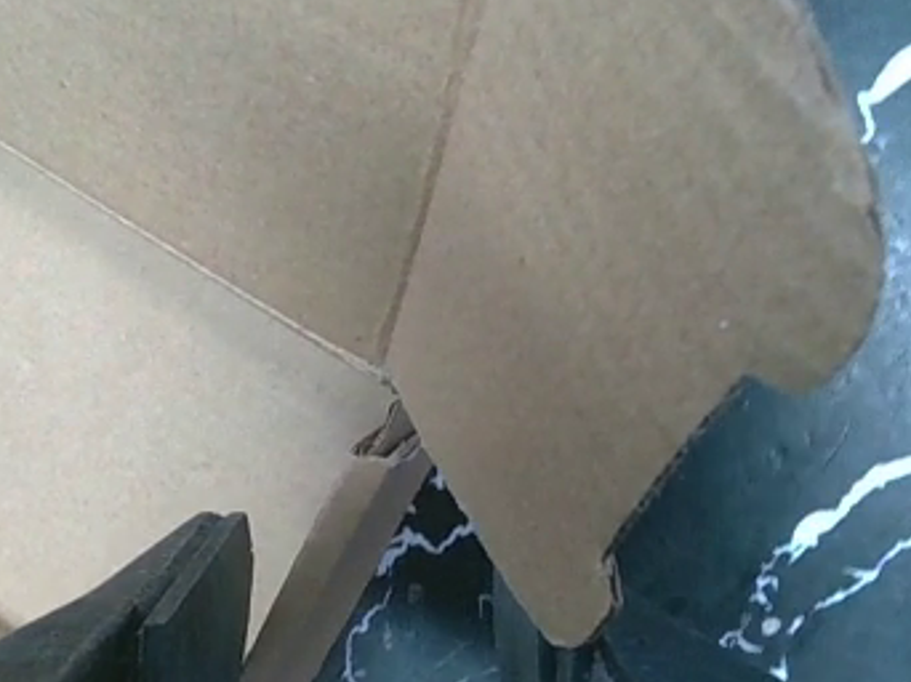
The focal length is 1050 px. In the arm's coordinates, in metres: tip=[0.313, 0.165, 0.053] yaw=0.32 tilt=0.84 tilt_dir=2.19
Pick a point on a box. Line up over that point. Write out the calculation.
Box: pixel (139, 126)
Going straight down, the gripper lands at: (423, 499)
Gap right in the image ≈ -0.017 m
Gap up in the image ≈ 0.052 m
Image right, in the arm's axes = (cos(yaw), sin(yaw)) = (cos(0.32), sin(0.32)) = (0.949, 0.315)
Image up, in the arm's axes = (-sin(yaw), cos(yaw)) = (-0.315, 0.949)
Move = gap right · image right + gap up · image up = -0.017 · (0.949, 0.315) + 0.052 · (-0.315, 0.949) = (-0.033, 0.044) m
Target = tip + move = (0.313, 0.165) + (-0.033, 0.044) = (0.280, 0.209) m
Length of the move = √((-0.033)² + 0.044²) = 0.055 m
Lined up before the move (within 0.02 m)? 0.055 ≥ 0.02, so no
